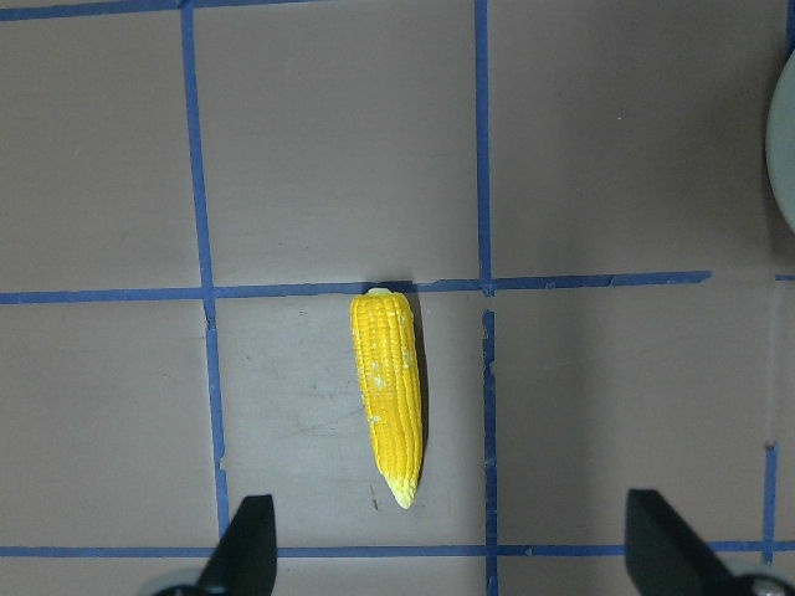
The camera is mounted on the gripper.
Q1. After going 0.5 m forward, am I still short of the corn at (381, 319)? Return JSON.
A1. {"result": false}

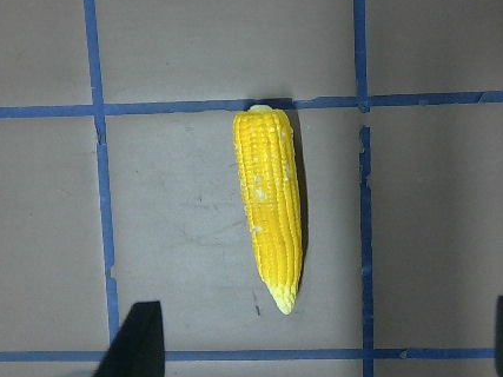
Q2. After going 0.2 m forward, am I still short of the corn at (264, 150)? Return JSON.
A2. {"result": true}

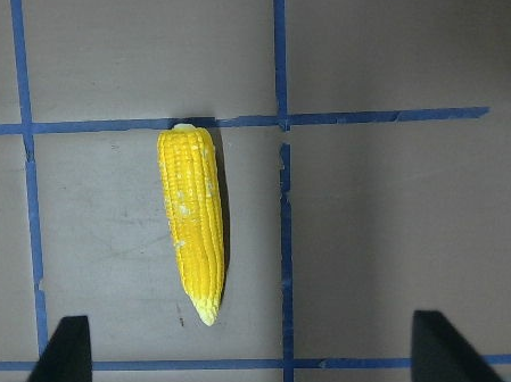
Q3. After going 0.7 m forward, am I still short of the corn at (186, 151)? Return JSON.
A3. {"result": false}

